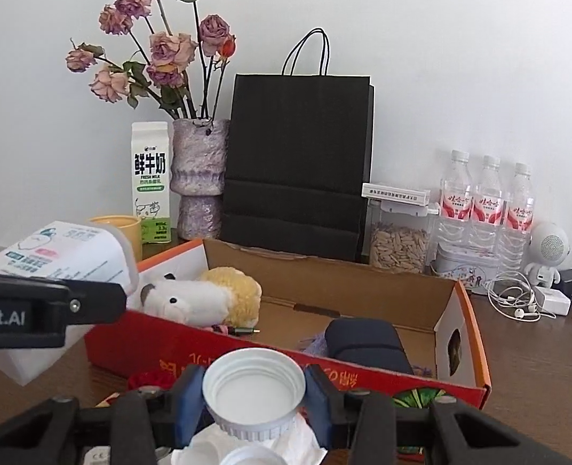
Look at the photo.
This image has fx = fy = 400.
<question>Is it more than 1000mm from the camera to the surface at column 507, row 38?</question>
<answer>no</answer>
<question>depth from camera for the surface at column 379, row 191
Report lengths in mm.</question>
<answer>580mm</answer>
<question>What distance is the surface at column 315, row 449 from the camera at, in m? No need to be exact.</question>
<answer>0.22m</answer>
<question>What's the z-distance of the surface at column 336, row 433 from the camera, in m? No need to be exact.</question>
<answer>0.09m</answer>
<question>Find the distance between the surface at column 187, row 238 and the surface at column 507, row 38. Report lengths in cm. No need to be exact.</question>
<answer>76cm</answer>
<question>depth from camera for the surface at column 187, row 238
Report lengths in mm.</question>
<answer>774mm</answer>
